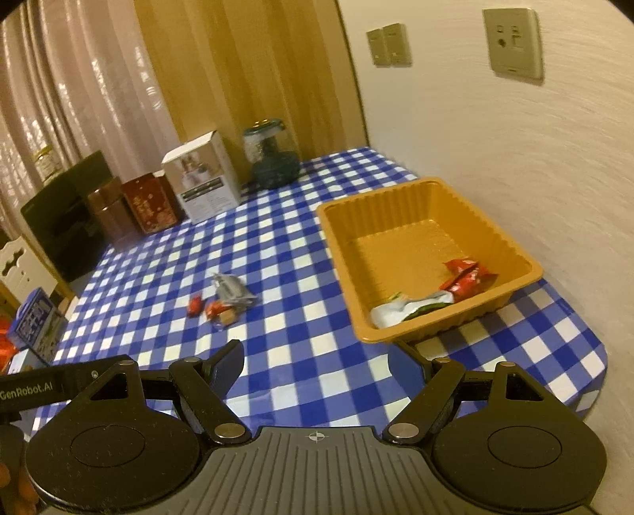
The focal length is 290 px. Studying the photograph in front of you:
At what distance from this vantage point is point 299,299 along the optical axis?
411 millimetres

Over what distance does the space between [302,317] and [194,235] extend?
0.414 meters

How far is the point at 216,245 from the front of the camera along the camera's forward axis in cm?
59.4

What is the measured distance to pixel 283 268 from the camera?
475 millimetres

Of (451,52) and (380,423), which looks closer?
(380,423)

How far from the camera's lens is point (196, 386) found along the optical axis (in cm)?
7.4

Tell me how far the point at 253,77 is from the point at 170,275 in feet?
1.763

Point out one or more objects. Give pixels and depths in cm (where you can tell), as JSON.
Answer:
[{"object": "silver packet", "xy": [232, 291], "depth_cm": 41.5}, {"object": "orange plastic tray", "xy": [345, 246]}, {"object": "small red candy", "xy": [194, 306], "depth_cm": 44.0}, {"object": "red packet", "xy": [466, 277], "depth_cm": 27.5}, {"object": "white packet", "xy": [400, 311], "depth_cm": 29.7}]

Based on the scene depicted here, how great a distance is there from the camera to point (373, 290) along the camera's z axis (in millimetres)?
386

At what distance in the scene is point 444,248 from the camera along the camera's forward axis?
1.352 feet

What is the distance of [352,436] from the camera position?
0.057 metres

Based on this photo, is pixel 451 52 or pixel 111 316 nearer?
pixel 451 52

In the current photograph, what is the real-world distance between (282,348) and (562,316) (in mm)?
352

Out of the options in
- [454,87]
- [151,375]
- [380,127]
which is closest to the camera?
[151,375]

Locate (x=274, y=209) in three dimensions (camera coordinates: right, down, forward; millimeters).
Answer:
(-90, -143, 645)

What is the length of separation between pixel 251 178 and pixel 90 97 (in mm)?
1327

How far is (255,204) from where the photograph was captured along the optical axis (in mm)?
687

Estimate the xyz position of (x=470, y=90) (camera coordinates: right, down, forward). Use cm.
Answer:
(22.3, -26.4, 32.3)
